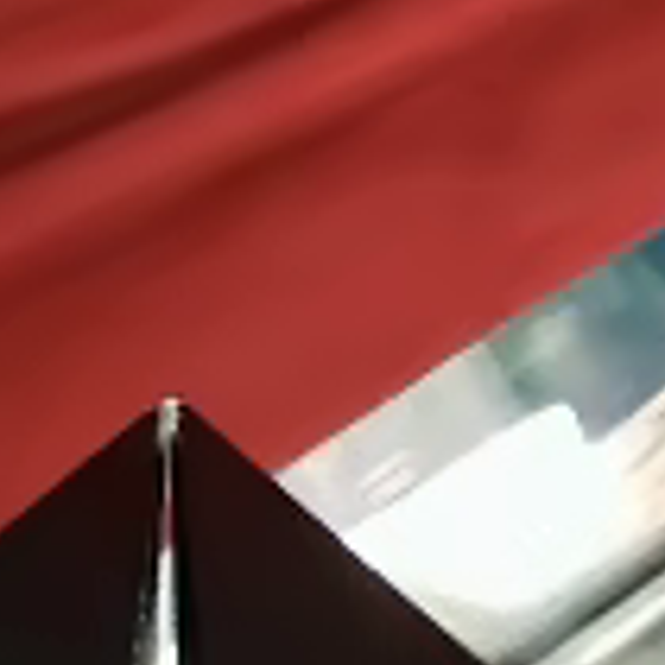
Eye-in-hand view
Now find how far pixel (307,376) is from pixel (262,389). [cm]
about 1.0 centimetres
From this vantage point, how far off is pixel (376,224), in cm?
about 31.1 centimetres
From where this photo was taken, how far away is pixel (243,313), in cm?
about 30.3 centimetres
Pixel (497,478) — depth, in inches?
about 14.2 inches
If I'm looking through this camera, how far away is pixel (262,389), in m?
about 0.310 metres
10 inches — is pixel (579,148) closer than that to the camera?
no
